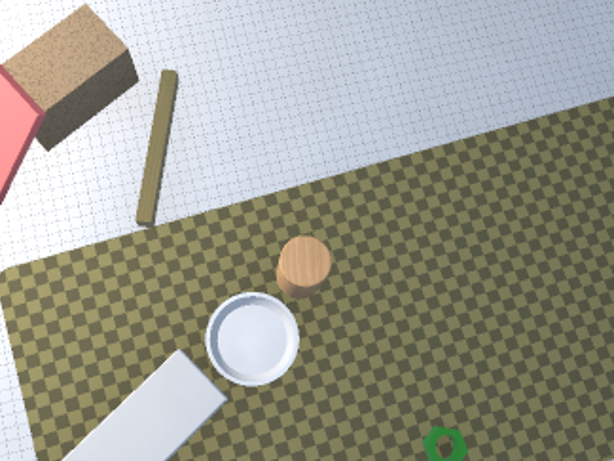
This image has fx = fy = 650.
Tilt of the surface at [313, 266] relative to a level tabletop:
0°
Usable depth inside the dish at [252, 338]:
0.009 m
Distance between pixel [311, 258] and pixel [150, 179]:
0.137 m
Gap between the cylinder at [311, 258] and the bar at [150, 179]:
0.097 m
